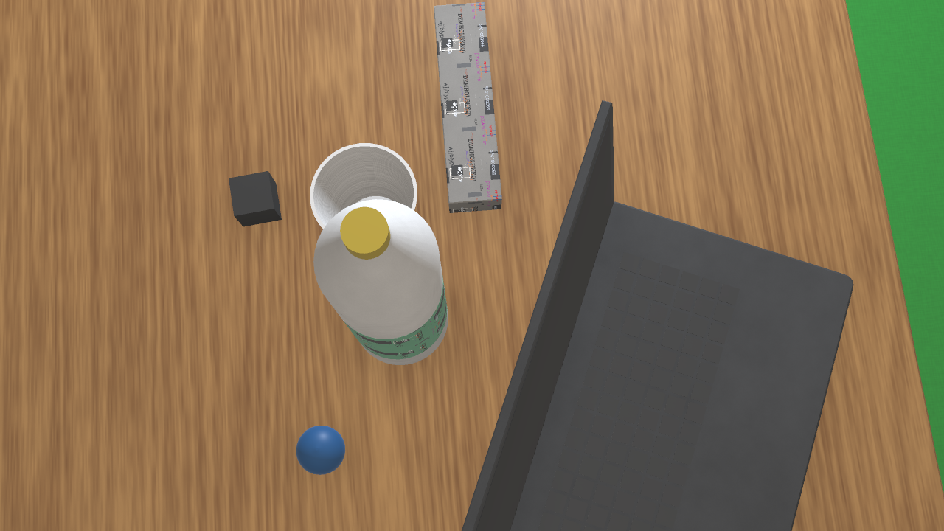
Between the bottle located at (x=384, y=279) and the box located at (x=467, y=108), the more distant from the lens is the box.
Between the spot at pixel (x=940, y=379) and the laptop located at (x=660, y=376), the more distant from the lens is the spot at pixel (x=940, y=379).
Seen from the camera, the spot at pixel (x=172, y=286) lies at a depth of 92 centimetres.
The z-distance from the camera to the spot at pixel (x=585, y=442) is 87 centimetres.
The distance of the box located at (x=467, y=108) from the bottle located at (x=384, y=279) is about 32 centimetres.
Relative to the camera, the cube located at (x=254, y=198) sits at a depth of 90 centimetres.
The z-distance from the camera to the spot at pixel (x=605, y=248) is 91 centimetres.
The spot at pixel (x=570, y=341) sits 89 centimetres from the camera.
